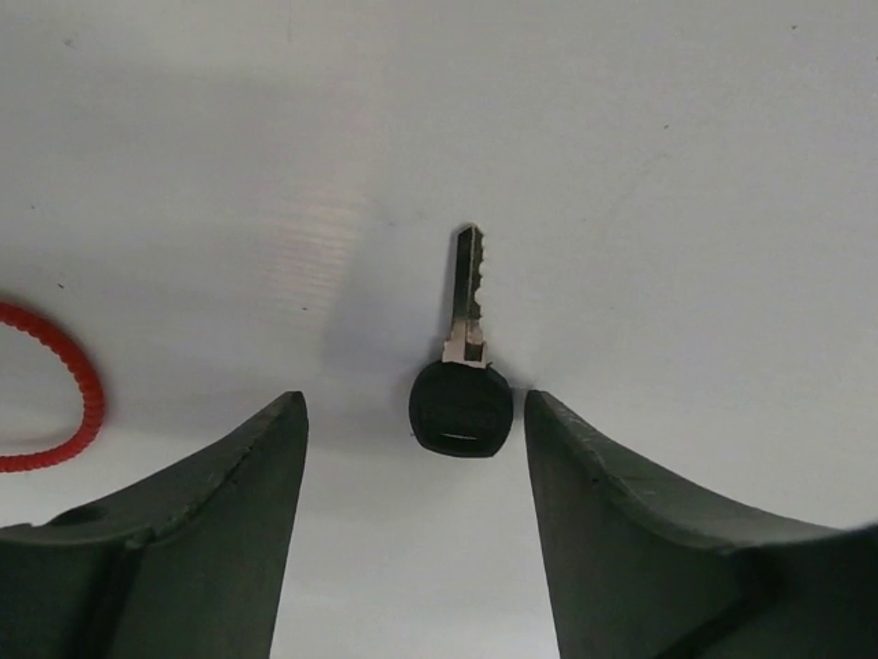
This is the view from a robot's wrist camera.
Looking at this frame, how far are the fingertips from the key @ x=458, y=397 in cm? The key is 1.1 cm away.
